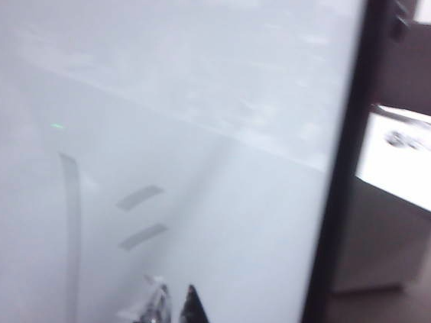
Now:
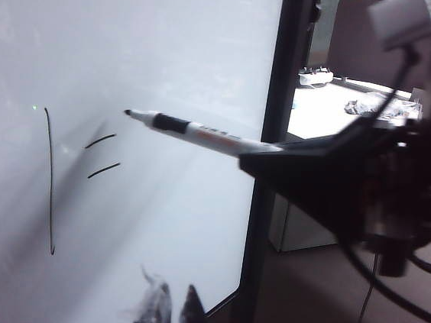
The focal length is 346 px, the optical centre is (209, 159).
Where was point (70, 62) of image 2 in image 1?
[104, 86]
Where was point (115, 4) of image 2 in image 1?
[170, 5]
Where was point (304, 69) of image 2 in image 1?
hidden
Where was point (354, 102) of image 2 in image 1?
[399, 134]
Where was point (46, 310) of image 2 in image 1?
out of view
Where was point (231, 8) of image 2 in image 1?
[309, 18]
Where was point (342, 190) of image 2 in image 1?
out of view
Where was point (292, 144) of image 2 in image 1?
moved
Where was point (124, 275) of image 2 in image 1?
out of view
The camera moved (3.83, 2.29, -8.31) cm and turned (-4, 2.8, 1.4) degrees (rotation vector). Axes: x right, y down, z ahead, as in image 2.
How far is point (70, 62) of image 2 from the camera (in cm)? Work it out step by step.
Same point in image 1: (104, 86)
Lens distortion: small
Corrected for the turn = (104, 86) rotated by (4, -2.8, -1.4) degrees = (81, 62)
Disparity in x = 81 - 70 = 11 px
Pixels from centre = 81 - 209 = -128 px
Depth = (focal length * move right - pixels from centre * move ahead) / disparity = (346 * 3.83 - (-128) * (-8.31)) / 11 = (1325.18 - 1063.68) / 11 = 261.5 / 11 = 23.8 cm
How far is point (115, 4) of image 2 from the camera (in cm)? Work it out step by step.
Same point in image 1: (170, 5)
Lens distortion: small
Corrected for the turn = (170, 5) rotated by (4, -2.8, -1.4) degrees = (147, -25)
Disparity in x = 147 - 115 = 32 px
Pixels from centre = 147 - 209 = -62 px
Depth = (focal length * move right - pixels from centre * move ahead) / disparity = (346 * 3.83 - (-62) * (-8.31)) / 32 = (1325.18 - 515.22) / 32 = 809.96 / 32 = 25.3 cm
